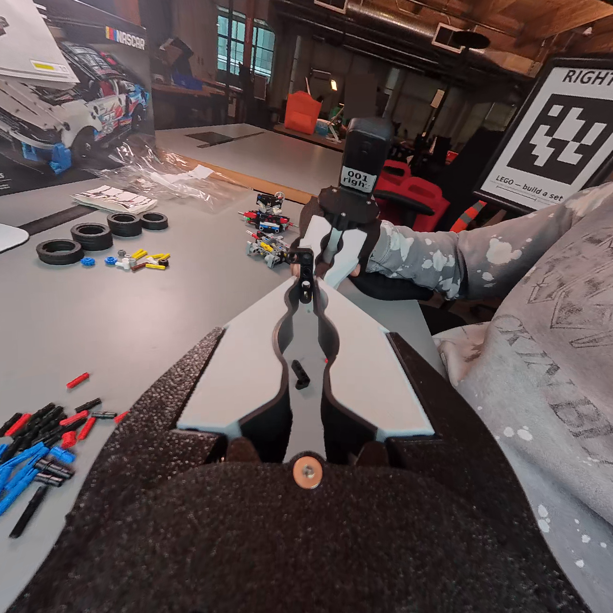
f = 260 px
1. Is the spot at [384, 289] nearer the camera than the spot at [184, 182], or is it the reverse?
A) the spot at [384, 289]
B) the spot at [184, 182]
A
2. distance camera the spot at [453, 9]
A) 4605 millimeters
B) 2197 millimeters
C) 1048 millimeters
A
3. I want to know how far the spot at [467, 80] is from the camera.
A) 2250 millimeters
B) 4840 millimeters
B
